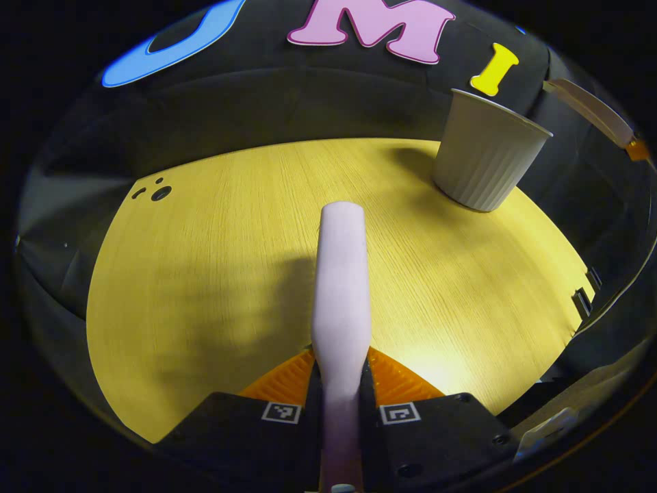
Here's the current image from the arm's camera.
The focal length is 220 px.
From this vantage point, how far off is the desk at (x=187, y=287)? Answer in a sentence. The desk at (x=187, y=287) sits about 0.254 m away.
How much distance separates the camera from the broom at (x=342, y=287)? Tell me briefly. Estimated at 0.125 m.
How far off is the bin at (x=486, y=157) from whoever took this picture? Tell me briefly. Roughly 0.281 m from the viewpoint.
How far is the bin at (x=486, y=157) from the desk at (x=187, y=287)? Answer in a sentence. The distance is about 0.531 m.
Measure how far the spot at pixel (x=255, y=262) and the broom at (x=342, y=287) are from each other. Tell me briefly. About 0.197 m.
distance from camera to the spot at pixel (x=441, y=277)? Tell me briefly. 0.279 m or so.
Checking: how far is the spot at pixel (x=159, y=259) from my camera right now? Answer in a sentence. Its depth is about 0.279 m.
